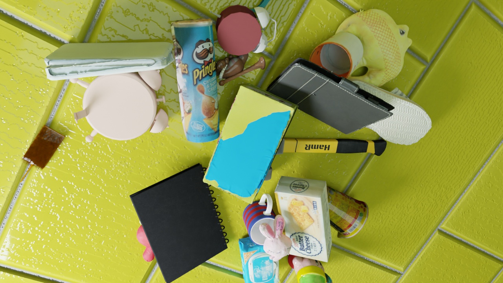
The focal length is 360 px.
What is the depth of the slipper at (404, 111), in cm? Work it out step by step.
Edges: (352, 80), (430, 128)
Actual span parallel to the image plane ≈ 20.3 cm
Span in the image = √((430 - 352)² + (128 - 80)²) = 92 px
Depth = focal length · actual span / span in the image = 360 · 20.3 / 92 = 79.4 cm
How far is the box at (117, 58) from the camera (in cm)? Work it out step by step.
Edges: (45, 63), (172, 51)
Actual span parallel to the image plane ≈ 22.2 cm
Span in the image = √((172 - 45)² + (63 - 51)²) = 128 px
Depth = focal length · actual span / span in the image = 360 · 22.2 / 128 = 62.4 cm
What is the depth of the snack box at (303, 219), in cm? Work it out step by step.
Edges: (299, 178), (307, 258)
Actual span parallel to the image plane ≈ 18.3 cm
Span in the image = √((307 - 299)² + (258 - 178)²) = 80 px
Depth = focal length · actual span / span in the image = 360 · 18.3 / 80 = 82.3 cm
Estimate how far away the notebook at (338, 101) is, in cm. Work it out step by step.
Edges: (282, 71), (377, 122)
Actual span parallel to the image plane ≈ 21.1 cm
Span in the image = √((377 - 282)² + (122 - 71)²) = 108 px
Depth = focal length · actual span / span in the image = 360 · 21.1 / 108 = 70.3 cm
